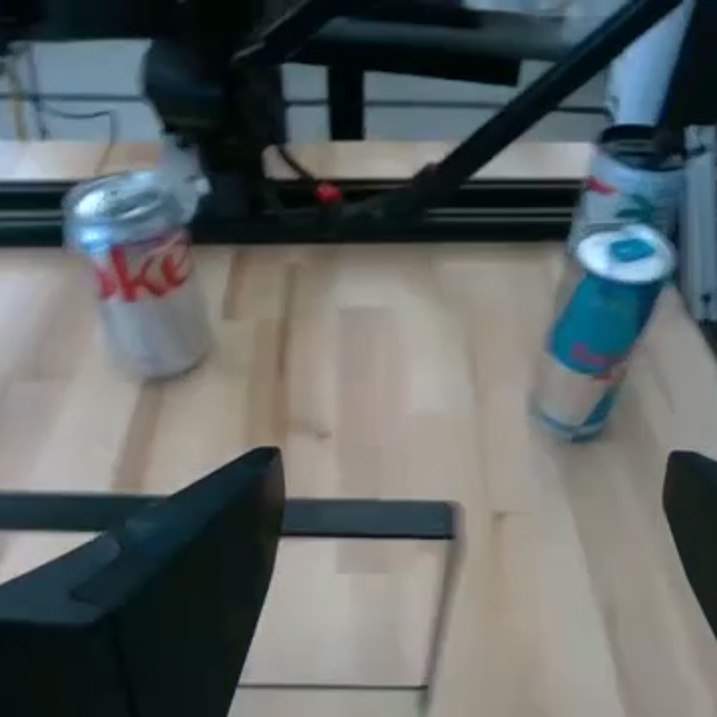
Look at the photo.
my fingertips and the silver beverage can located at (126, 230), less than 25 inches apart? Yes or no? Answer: Yes
